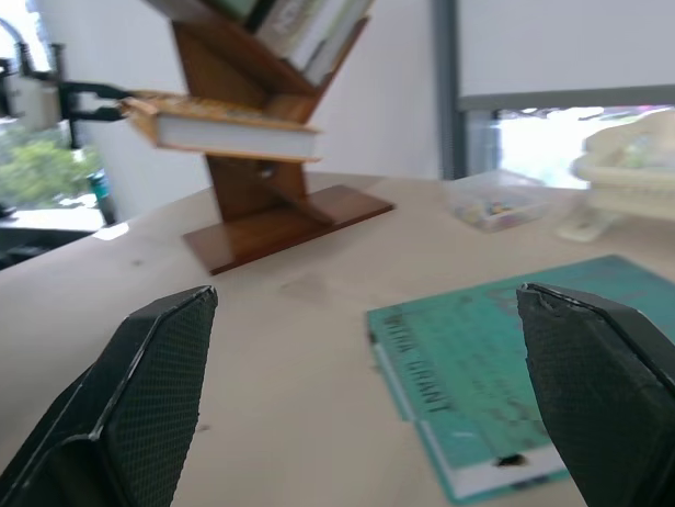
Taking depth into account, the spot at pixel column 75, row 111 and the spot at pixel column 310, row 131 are 25.9 centimetres apart.
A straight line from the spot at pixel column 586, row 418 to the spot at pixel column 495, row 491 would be 18.8 centimetres long.
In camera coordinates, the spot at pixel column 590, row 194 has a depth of 41.6 centimetres.
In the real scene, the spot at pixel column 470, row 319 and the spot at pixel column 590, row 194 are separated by 20.0 centimetres, point to point.
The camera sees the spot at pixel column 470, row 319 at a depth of 32.5 centimetres.
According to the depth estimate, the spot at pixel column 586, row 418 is 7.4 centimetres from the camera.
